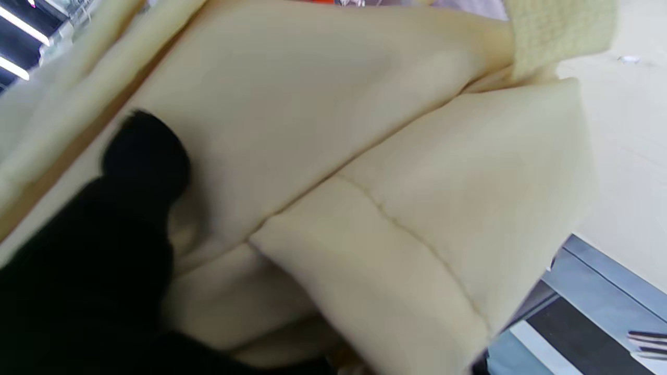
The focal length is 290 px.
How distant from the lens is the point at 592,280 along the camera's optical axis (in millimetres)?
399

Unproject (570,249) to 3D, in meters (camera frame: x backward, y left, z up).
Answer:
(-0.423, -0.375, -0.084)

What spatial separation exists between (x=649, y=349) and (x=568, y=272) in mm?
117

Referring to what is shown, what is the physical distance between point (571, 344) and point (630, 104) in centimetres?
35.4

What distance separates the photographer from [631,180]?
0.835 ft

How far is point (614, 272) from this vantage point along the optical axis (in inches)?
15.32

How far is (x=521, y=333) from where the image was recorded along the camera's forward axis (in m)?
0.417

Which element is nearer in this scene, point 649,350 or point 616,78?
point 616,78

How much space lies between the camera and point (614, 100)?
20.8 cm

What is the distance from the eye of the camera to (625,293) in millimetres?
379

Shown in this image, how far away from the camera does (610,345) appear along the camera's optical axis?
1.221 feet

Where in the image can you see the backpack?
(375, 172)

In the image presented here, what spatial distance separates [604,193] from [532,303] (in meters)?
0.212

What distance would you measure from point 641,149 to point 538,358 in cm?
32.6

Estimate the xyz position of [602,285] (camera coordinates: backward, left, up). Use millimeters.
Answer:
(-393, -395, -129)

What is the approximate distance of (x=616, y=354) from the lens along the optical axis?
0.367 metres
